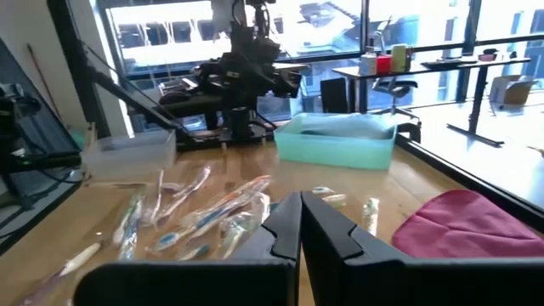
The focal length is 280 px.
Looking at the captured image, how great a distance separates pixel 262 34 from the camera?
0.59m

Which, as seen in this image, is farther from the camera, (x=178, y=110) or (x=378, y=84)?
(x=378, y=84)

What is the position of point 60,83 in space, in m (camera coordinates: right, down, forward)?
(-2.413, -0.757, 3.019)

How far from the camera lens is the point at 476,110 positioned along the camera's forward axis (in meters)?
2.94

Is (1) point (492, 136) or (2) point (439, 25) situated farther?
(2) point (439, 25)

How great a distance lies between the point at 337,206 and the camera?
42.9 cm

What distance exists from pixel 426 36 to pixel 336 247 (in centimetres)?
443.7

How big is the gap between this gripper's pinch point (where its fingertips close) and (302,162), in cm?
49.6

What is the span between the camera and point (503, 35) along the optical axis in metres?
3.87

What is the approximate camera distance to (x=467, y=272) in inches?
1.37

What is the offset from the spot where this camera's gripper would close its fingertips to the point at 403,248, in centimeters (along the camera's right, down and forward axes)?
(14.1, 9.8, 22.2)

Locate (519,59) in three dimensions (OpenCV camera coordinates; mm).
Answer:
(2224, -856, 2512)

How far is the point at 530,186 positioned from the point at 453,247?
230.3cm

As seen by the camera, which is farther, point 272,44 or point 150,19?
point 150,19

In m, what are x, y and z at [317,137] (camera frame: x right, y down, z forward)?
(0.080, -0.030, 0.564)

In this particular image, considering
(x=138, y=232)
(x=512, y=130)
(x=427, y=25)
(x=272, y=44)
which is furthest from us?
(x=427, y=25)

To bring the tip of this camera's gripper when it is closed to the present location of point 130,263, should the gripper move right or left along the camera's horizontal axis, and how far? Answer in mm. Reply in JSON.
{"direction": "left", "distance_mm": 29}

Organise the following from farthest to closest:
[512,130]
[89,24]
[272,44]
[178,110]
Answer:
[512,130], [89,24], [178,110], [272,44]

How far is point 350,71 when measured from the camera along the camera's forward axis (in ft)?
8.84

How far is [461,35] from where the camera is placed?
377.7 cm

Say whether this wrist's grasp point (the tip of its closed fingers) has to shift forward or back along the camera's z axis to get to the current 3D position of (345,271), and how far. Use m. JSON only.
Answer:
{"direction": "back", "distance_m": 0.052}

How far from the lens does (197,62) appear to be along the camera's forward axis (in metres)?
3.37

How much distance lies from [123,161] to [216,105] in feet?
1.79

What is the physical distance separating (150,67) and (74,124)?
1.09 m

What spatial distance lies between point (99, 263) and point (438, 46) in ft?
14.69

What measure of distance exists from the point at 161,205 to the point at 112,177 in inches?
8.44

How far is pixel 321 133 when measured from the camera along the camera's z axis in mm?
746
